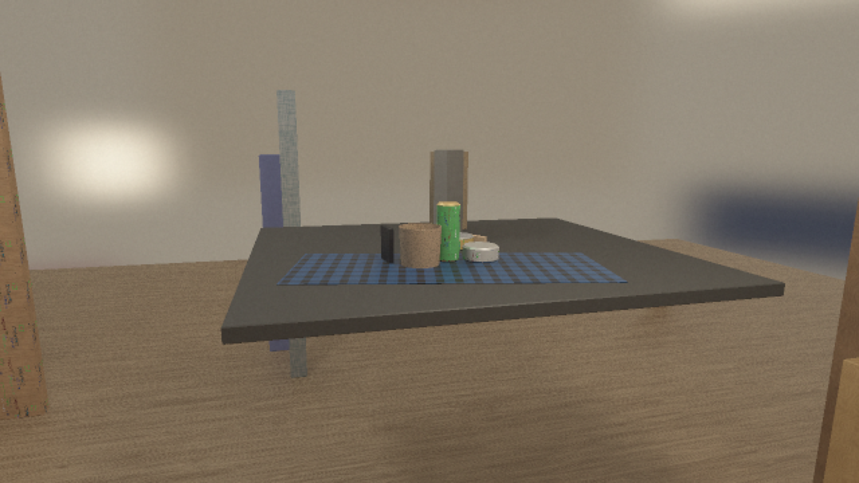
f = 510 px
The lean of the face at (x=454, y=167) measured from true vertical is 0°.
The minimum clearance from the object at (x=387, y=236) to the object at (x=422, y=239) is 1.3 cm.
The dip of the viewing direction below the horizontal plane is 11°.
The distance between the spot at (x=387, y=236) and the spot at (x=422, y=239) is 9.7 cm.
